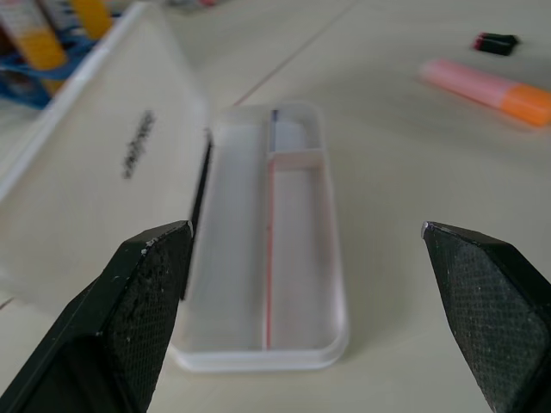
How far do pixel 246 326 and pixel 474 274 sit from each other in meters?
0.118

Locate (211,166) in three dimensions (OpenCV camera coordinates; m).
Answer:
(-0.047, -0.031, 0.251)

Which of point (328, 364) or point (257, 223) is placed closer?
point (328, 364)

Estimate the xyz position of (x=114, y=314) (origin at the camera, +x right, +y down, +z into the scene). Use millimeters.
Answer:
(-28, 18, 59)

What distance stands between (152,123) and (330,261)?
129 millimetres

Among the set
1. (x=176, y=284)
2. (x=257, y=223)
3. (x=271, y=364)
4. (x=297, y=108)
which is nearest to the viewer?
(x=176, y=284)

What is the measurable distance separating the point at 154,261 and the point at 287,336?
0.350 ft

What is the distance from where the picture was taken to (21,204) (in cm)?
11.2

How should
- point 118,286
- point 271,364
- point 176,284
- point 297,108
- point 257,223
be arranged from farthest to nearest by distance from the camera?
point 297,108 > point 257,223 > point 271,364 > point 176,284 > point 118,286

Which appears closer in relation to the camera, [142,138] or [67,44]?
[142,138]

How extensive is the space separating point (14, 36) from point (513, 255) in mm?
374

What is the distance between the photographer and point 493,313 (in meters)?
0.069

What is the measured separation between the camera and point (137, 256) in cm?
6.9

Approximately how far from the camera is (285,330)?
0.164 m

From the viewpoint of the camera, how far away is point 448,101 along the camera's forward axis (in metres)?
0.283

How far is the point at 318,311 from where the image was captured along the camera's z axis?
169 millimetres

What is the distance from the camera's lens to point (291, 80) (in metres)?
0.327

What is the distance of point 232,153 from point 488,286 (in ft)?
0.694

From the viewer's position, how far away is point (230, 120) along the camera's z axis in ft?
0.949

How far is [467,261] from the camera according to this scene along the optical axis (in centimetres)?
7.8

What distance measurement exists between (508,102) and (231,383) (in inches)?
10.90

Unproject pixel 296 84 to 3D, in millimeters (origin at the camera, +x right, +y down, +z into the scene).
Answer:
(20, -116, 320)

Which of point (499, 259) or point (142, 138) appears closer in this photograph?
point (499, 259)
